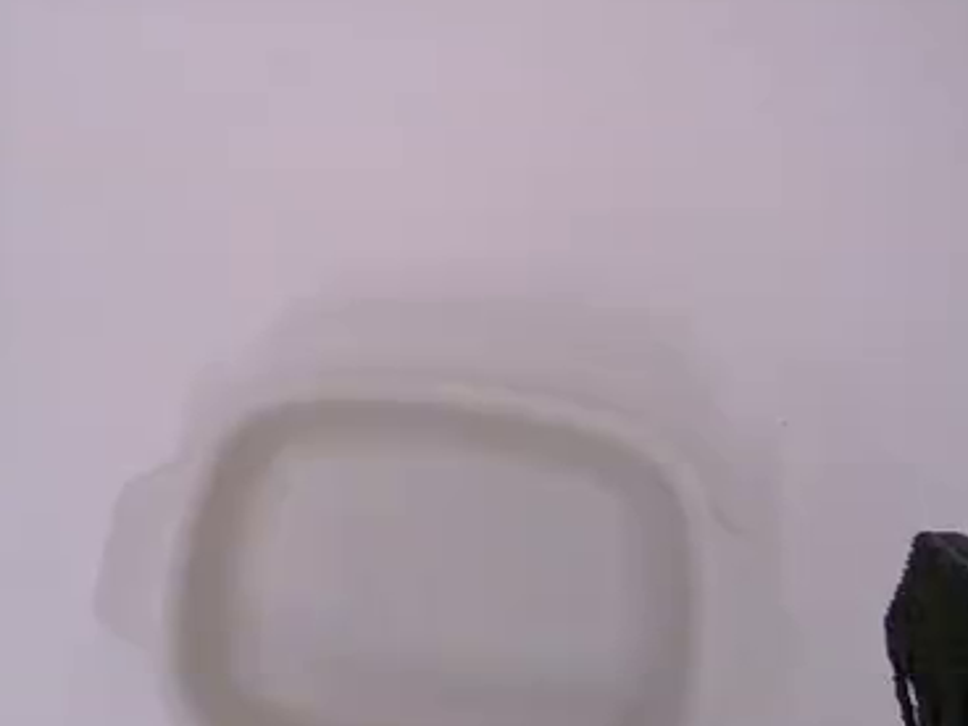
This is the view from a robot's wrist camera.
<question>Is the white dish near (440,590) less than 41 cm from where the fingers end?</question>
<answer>yes</answer>
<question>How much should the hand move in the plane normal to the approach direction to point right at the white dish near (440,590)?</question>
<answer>1.3 cm to the right, 22.8 cm down</answer>
